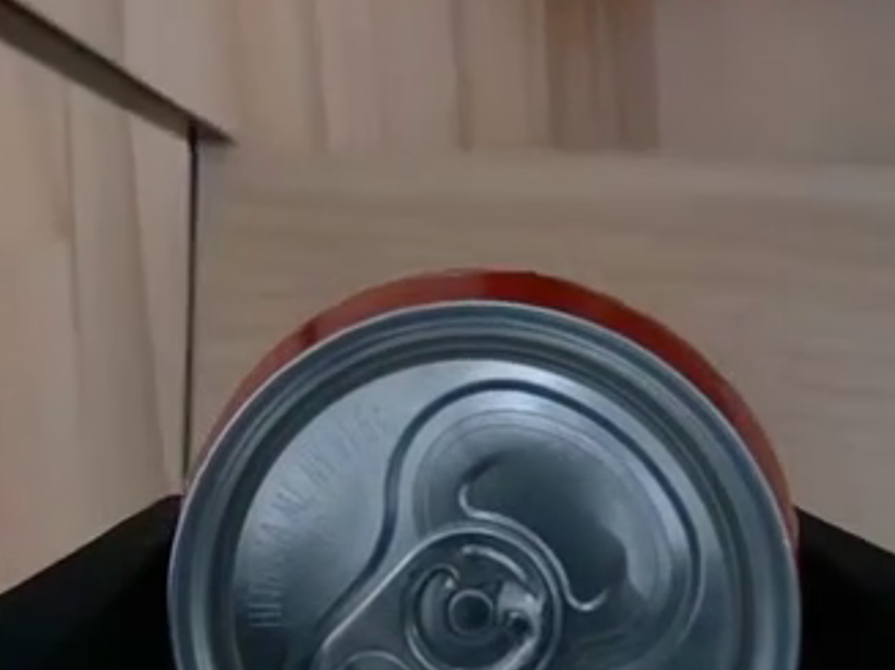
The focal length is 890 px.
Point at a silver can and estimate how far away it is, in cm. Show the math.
Pixel: (483, 564)
Opposite edges: (173, 572), (795, 572)
Span in pixels = 795 − 173 = 622 px
Actual span ≈ 5.8 cm
Depth = focal length × actual span ÷ span in pixels = 890 × 5.8 ÷ 622 = 8.3 cm
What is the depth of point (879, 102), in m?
0.22
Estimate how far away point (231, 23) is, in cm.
24.5
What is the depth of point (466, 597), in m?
0.08
